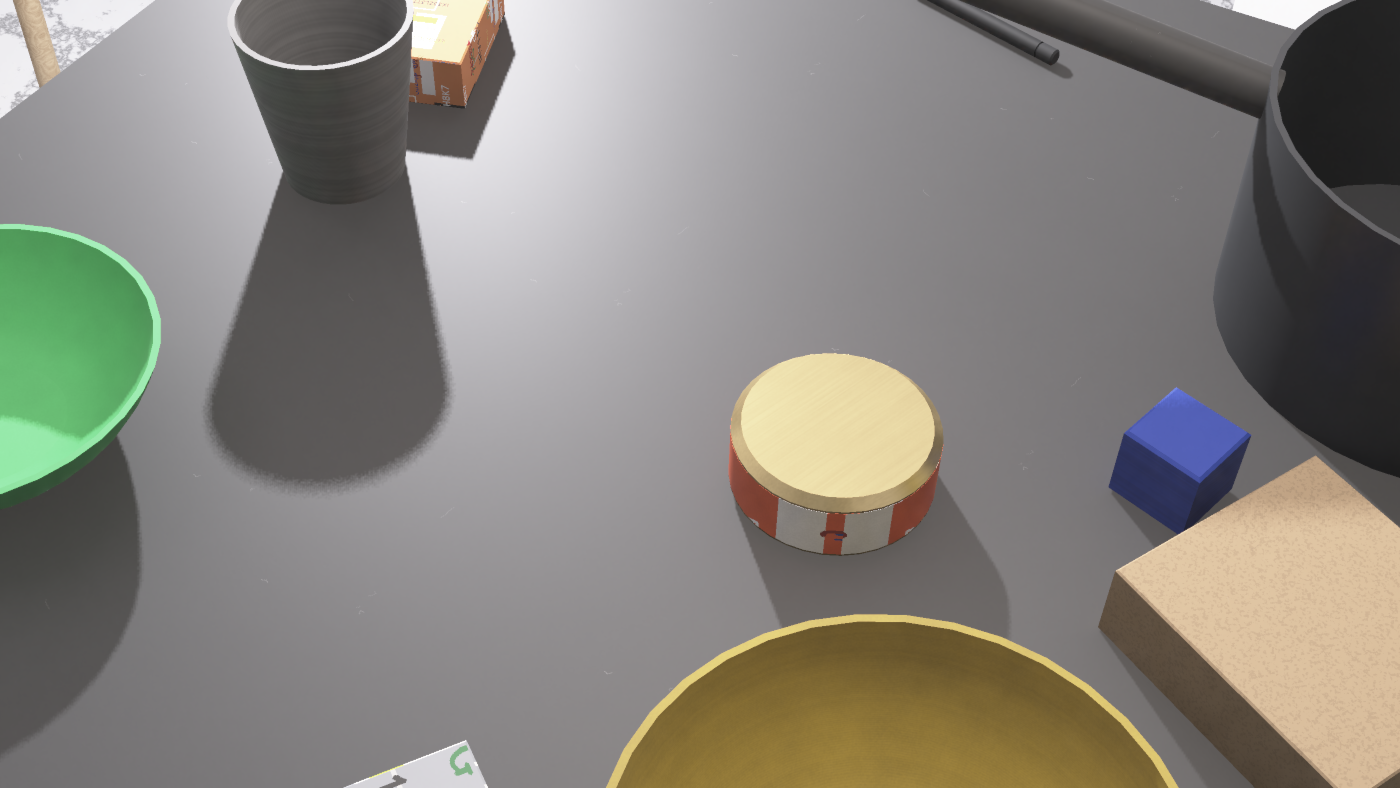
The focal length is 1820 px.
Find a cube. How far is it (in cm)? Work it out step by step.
Position in the image: (1178, 461)
Edge pixels: (1144, 510), (1212, 410)
Size in the image = √((1212 − 1144)² + (510 − 410)²) = 121 px
Real size ≈ 4.8 cm
Distance = focal length × real size / size in the image = 1820 × 4.8 / 121 = 72.2 cm
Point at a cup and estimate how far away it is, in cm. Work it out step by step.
Position in the image: (332, 106)
Edge pixels: (256, 102), (408, 102)
Size in the image = 408 − 256 = 152 px
Real size ≈ 6.8 cm
Distance = focal length × real size / size in the image = 1820 × 6.8 / 152 = 81.4 cm
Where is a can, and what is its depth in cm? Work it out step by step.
Position in the image: (834, 454)
Edge pixels: (730, 448), (939, 461)
Size in the image = √((939 − 730)² + (461 − 448)²) = 209 px
Real size ≈ 8.2 cm
Distance = focal length × real size / size in the image = 1820 × 8.2 / 209 = 71.4 cm
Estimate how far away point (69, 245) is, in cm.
77.5
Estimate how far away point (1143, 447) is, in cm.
71.8
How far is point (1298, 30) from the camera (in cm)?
77.3
